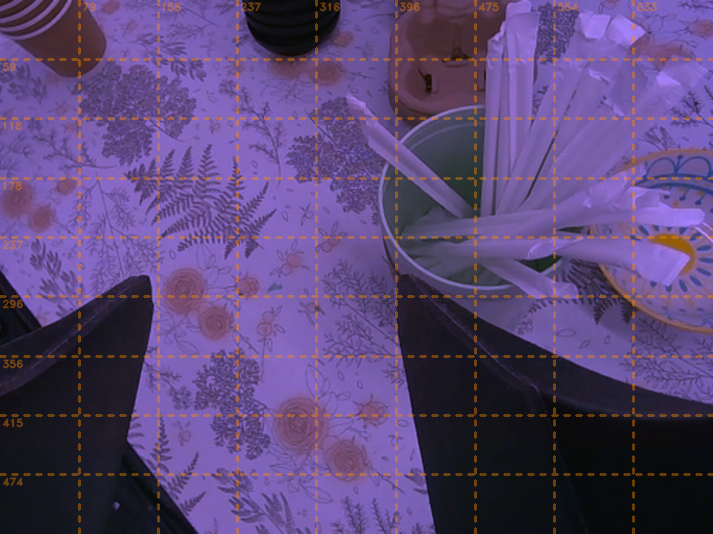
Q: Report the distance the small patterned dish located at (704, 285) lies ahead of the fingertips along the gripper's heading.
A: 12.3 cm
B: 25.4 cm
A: A: 12.3 cm
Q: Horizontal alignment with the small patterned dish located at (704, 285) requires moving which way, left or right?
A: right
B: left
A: A: right
